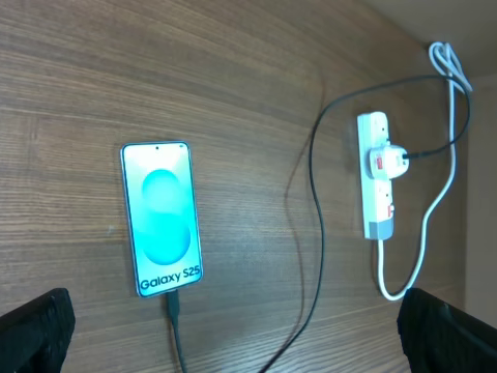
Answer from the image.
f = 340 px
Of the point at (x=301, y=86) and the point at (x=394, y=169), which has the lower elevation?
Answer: the point at (x=301, y=86)
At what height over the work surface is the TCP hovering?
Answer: 24.1 cm
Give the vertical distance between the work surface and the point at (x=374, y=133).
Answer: 2.4 cm
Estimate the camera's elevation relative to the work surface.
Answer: 31.9 cm
